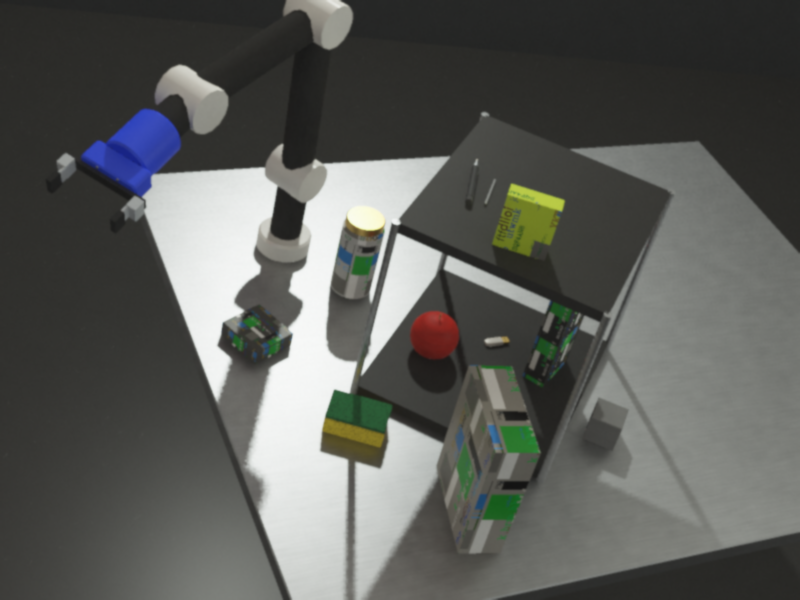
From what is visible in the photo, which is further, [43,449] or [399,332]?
[43,449]

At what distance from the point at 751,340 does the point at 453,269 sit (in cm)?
53.7

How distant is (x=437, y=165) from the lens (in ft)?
8.075

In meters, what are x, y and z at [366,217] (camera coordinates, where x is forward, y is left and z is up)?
(2.040, 0.053, 0.131)

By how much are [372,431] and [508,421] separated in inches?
10.28

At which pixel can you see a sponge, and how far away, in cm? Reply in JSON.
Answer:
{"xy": [356, 418], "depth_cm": 185.7}

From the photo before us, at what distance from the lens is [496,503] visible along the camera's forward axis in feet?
5.550

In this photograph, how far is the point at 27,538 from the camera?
2531 millimetres

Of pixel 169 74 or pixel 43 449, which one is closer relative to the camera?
pixel 169 74

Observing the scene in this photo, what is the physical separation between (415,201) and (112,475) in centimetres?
121.4

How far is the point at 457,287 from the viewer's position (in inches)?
85.14

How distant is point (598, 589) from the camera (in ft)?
8.942

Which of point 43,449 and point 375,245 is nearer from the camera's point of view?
point 375,245

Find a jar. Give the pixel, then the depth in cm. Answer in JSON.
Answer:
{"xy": [358, 252], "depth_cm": 204.1}

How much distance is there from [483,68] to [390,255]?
8.757 ft

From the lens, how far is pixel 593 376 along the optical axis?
82.19 inches

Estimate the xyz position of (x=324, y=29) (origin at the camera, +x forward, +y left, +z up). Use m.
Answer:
(1.846, 0.109, 0.389)

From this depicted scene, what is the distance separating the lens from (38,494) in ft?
8.587

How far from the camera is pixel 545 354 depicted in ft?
6.494
